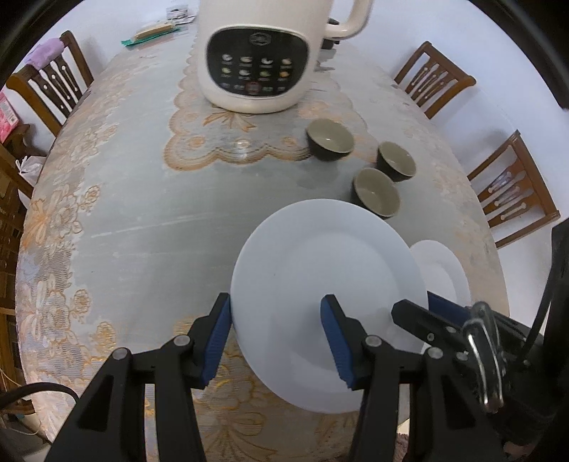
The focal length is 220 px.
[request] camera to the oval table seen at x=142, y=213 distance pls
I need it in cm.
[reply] about 18.9 centimeters
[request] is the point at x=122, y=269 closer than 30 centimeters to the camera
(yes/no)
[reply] yes
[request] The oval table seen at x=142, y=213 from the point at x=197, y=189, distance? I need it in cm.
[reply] about 6.3 centimeters
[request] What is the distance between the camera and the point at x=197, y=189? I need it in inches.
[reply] about 8.2 inches
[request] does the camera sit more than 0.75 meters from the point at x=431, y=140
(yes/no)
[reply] no
